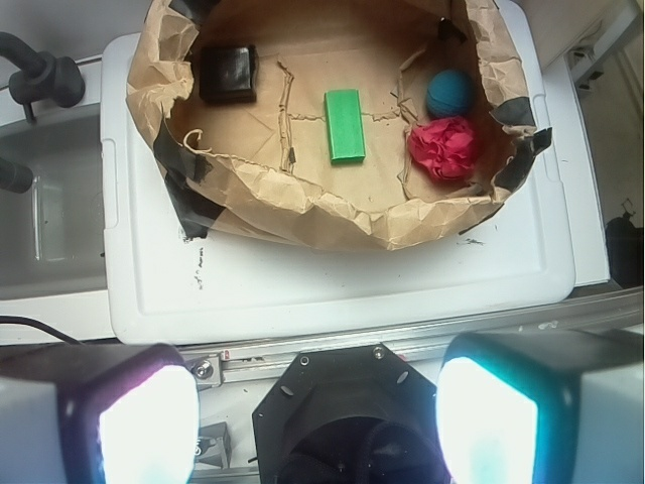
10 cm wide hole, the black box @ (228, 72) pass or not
yes
